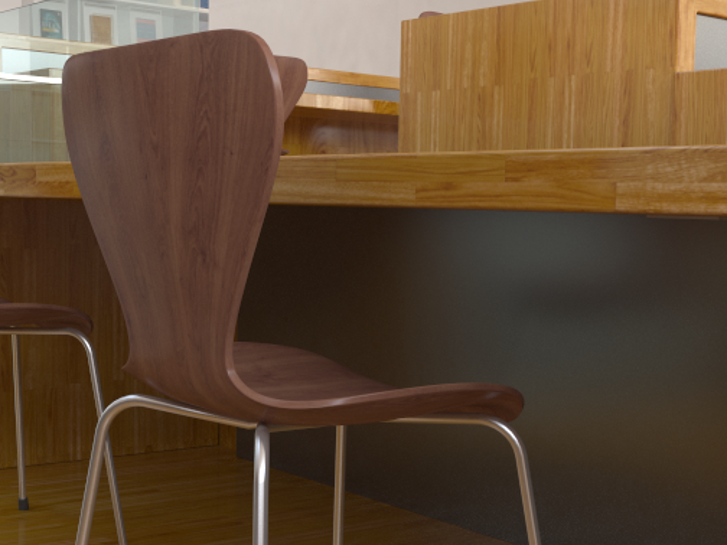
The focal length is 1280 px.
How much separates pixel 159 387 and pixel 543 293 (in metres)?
0.96

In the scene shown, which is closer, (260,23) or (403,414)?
(403,414)

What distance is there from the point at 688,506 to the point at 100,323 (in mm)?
1443

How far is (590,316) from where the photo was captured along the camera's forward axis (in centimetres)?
197

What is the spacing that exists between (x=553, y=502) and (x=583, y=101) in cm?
74

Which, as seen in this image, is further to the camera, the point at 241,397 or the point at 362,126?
the point at 362,126

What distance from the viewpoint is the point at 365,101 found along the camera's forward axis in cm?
469

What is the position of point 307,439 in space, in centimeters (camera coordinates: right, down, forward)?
(-11, 34, 262)

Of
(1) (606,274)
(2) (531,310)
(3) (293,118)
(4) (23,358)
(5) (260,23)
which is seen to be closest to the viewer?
(1) (606,274)

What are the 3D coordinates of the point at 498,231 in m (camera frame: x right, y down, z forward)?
(0.23, -0.07, 2.14)

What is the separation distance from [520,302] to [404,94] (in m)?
0.78

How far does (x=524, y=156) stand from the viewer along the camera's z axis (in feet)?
3.42

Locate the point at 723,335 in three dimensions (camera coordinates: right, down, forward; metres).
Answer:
(0.51, 0.09, 1.76)

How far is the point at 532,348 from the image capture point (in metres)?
2.08

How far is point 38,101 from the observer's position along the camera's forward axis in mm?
2787

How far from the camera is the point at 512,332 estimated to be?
212 cm

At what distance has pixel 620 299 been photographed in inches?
75.6

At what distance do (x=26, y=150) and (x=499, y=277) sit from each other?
116 cm

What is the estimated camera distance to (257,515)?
105 centimetres

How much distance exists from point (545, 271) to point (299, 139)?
10.2ft

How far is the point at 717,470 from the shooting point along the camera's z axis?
1772 mm

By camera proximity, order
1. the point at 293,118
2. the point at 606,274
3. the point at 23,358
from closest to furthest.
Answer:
the point at 606,274 < the point at 23,358 < the point at 293,118
